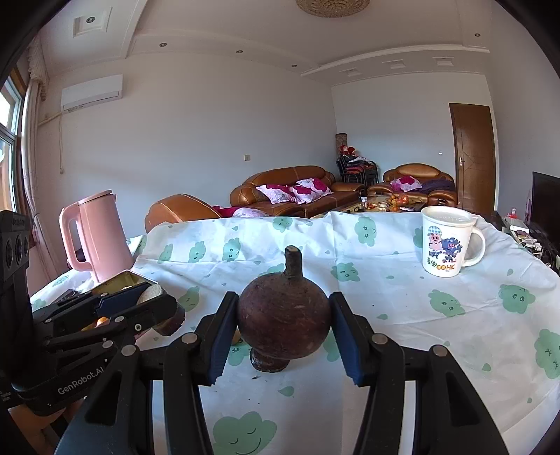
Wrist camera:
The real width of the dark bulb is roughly forty-eight millimetres.
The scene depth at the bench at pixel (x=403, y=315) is two hundred nineteen millimetres.
